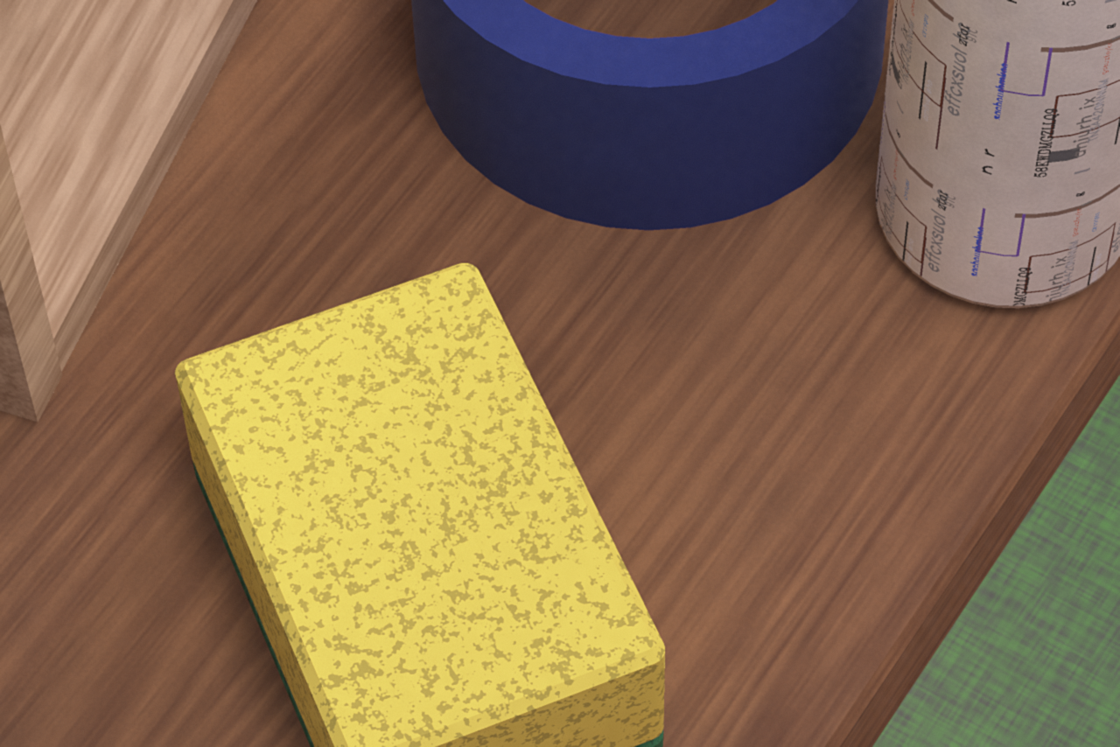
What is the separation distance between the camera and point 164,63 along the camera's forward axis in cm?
73.2

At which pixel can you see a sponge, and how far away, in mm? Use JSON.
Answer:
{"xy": [419, 531], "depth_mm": 638}

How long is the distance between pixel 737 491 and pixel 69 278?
0.141m

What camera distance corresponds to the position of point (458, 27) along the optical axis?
695mm

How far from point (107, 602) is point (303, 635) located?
0.212 feet

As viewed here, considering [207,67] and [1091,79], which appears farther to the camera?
[207,67]

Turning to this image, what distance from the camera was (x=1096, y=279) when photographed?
0.708 meters

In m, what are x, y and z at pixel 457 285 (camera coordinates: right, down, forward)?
(-0.020, -0.017, 0.668)

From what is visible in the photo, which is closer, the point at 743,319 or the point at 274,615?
the point at 274,615

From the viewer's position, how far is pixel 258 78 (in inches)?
29.37

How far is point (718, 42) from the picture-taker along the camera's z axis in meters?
0.688

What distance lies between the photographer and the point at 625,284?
71.5 centimetres

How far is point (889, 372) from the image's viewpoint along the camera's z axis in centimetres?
70.3

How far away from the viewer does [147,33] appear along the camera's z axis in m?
0.737

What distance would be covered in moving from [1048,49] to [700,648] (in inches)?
5.18

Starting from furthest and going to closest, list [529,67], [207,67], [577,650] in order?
[207,67], [529,67], [577,650]

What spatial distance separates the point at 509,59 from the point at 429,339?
6.4 centimetres

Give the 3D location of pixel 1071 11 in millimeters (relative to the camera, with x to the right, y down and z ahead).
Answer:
(92, -65, 627)
